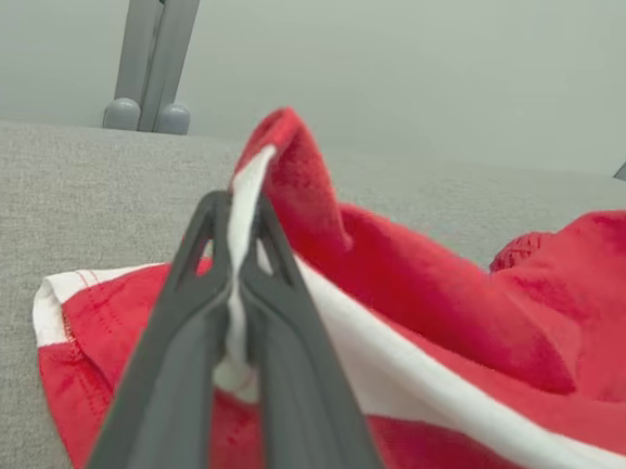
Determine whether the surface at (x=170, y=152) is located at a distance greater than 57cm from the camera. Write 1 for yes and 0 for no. 0
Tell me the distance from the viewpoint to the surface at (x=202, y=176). 31.6cm
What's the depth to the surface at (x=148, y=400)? 6.2cm
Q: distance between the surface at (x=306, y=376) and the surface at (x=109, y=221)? 20.8cm
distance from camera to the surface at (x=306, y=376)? 7.0cm
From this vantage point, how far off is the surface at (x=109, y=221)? 25.1cm
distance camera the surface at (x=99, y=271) 20.6cm
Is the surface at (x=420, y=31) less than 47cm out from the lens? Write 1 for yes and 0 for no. 0
